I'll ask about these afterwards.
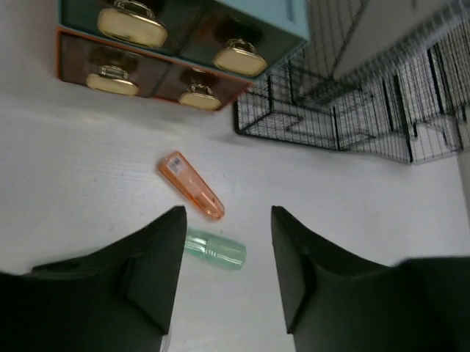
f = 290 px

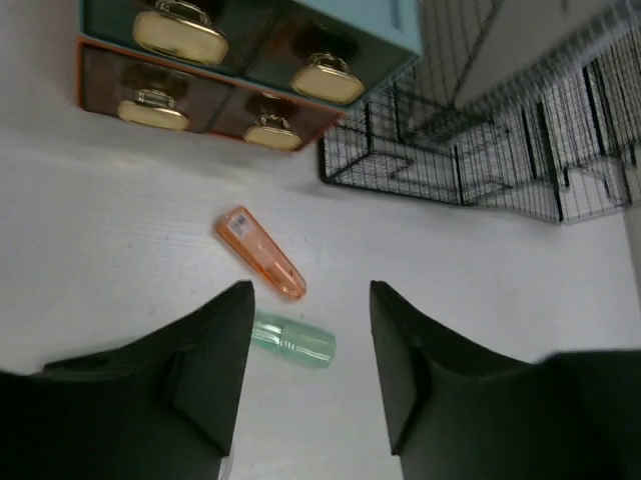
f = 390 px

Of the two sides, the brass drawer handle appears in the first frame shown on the left.
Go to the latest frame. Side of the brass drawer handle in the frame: left.
